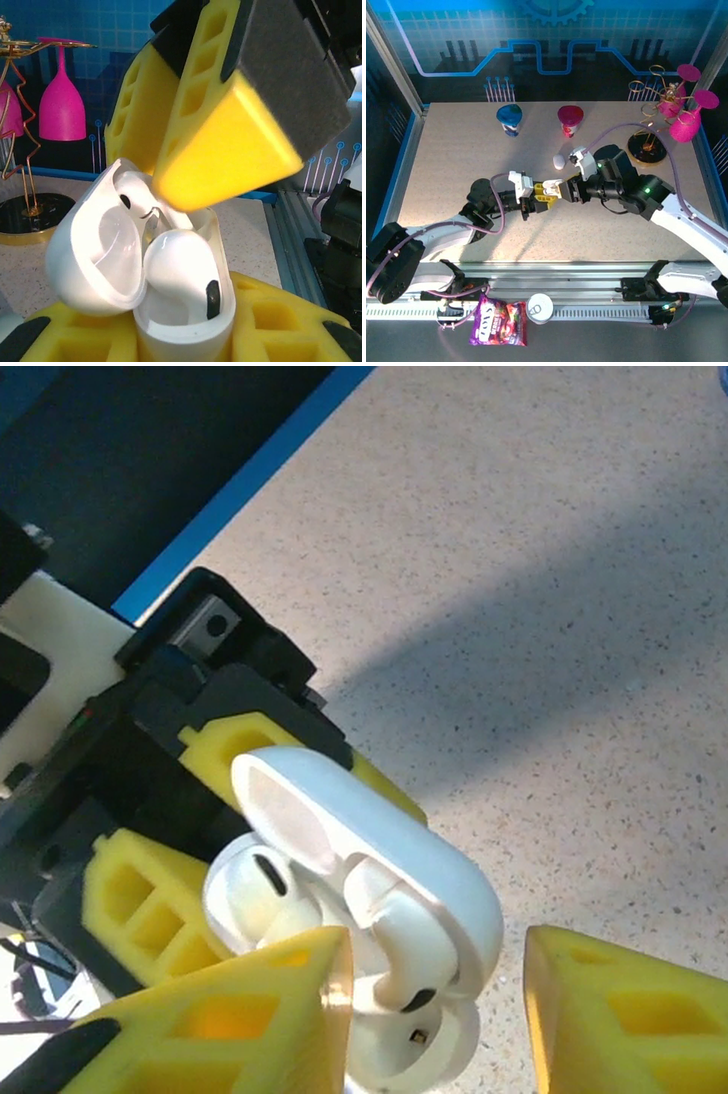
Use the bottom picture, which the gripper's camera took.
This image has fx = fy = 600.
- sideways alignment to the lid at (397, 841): Left by 6 mm.
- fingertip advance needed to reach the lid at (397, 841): 7 mm.
